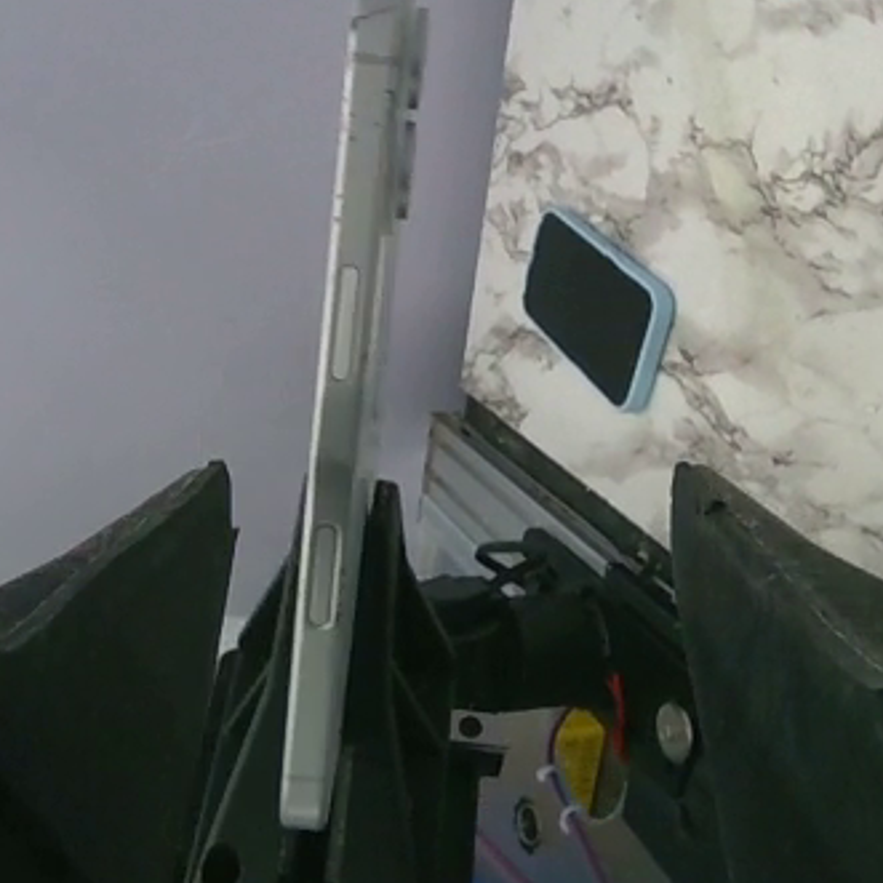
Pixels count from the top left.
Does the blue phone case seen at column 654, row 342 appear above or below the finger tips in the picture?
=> above
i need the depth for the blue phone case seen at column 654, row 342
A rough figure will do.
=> 554 mm
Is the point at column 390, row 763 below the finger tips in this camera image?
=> yes
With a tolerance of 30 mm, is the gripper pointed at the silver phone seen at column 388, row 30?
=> no
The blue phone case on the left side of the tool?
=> no
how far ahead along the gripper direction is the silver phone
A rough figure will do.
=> 53 mm
